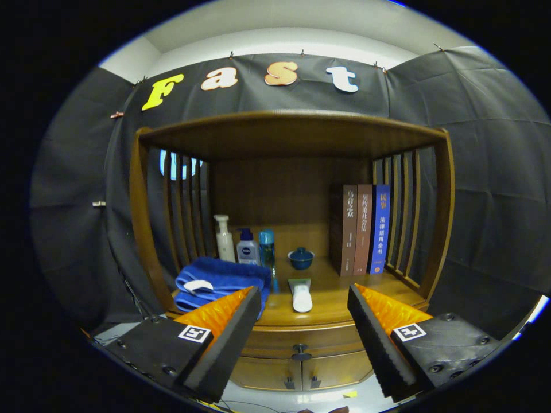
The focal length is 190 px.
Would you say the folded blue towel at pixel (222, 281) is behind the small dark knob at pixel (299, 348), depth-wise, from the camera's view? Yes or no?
Yes.
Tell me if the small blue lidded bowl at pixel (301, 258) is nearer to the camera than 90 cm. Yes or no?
Yes.
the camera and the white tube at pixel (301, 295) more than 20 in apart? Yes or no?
No.
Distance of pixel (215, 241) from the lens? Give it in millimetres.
591 mm.
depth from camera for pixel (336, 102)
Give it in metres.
0.836 m.
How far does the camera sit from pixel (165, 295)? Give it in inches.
11.2 in.
